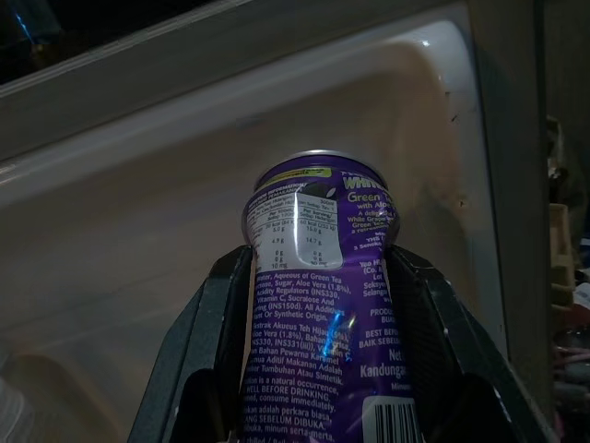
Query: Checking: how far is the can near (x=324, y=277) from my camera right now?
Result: 8.9cm
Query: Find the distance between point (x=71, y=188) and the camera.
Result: 14.0cm
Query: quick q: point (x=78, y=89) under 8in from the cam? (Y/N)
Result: Y
